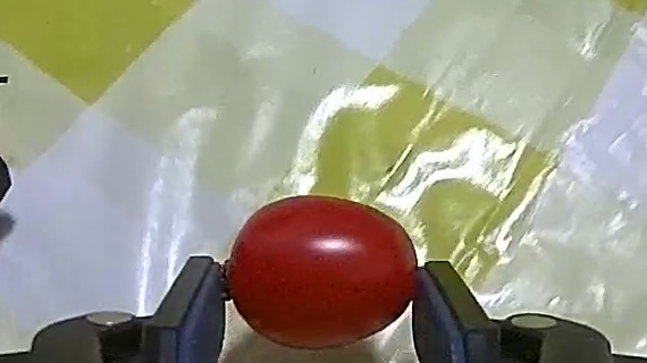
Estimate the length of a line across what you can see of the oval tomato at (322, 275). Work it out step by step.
True size: about 2.6 cm
Endpoints: (322, 196), (322, 348)
Apparent size = 348 - 196 = 152 px
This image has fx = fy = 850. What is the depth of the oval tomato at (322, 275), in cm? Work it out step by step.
Depth = focal length * true size / apparent size = 850 * 2.6 / 152 = 14.5 cm
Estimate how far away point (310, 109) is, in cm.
22.2
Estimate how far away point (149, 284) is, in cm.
19.5
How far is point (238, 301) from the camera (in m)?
0.139
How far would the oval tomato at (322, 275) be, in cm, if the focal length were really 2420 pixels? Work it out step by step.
Depth = focal length * true size / apparent size = 2420 * 2.6 / 152 = 41.4 cm
